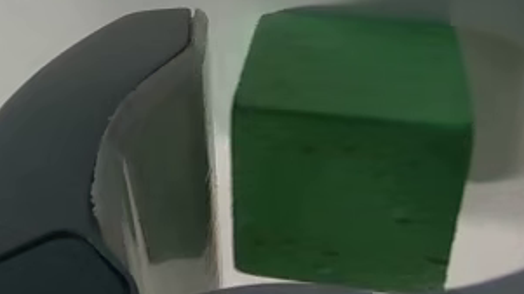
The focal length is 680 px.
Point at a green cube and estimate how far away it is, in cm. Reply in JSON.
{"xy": [354, 105], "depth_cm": 10.9}
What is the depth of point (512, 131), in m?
0.15
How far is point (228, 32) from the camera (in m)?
0.15
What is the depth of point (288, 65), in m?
0.12
